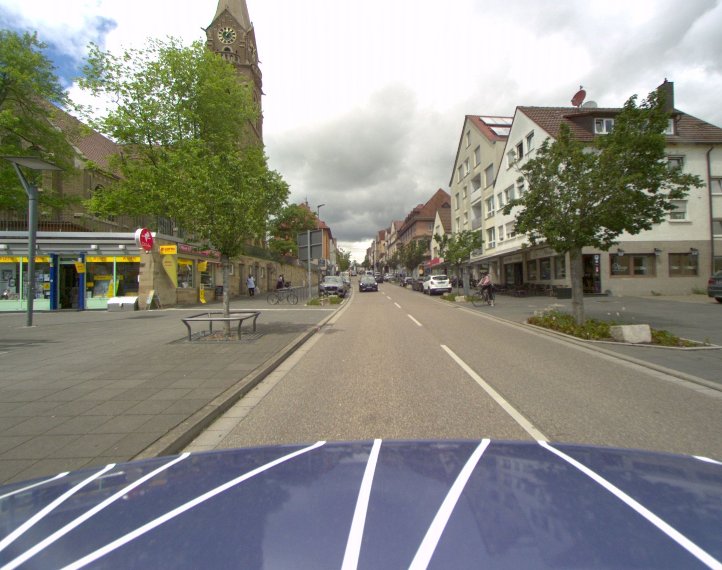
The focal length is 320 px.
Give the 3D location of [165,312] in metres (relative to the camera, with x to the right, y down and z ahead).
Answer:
(-9.04, 1.25, 15.48)

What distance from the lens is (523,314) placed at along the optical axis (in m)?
12.7

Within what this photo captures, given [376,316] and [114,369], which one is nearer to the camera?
[114,369]

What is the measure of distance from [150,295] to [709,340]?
19.7m

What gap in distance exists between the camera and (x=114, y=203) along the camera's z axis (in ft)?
63.2

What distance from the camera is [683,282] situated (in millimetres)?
17091

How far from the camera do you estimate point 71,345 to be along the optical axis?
790 centimetres

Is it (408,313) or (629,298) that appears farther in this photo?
(629,298)

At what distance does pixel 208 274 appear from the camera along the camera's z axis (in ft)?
70.5

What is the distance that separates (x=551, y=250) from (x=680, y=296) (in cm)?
1374

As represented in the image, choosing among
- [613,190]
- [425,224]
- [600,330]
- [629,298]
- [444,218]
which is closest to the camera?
[613,190]

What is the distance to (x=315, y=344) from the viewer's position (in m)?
8.35

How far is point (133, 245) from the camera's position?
15.8 m

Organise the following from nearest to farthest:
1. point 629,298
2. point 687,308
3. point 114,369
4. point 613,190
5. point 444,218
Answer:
point 114,369
point 613,190
point 687,308
point 629,298
point 444,218

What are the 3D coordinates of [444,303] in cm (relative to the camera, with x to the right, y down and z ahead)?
(506, 111, 1874)

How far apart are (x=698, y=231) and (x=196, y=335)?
83.9 ft

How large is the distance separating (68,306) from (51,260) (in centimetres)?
434

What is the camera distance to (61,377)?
5405 mm

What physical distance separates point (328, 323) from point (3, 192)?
828 inches

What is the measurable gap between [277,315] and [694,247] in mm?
23046

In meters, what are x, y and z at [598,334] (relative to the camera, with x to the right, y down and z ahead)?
(6.00, 1.24, 7.70)

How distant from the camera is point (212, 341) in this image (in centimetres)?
852

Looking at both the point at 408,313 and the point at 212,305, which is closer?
the point at 408,313
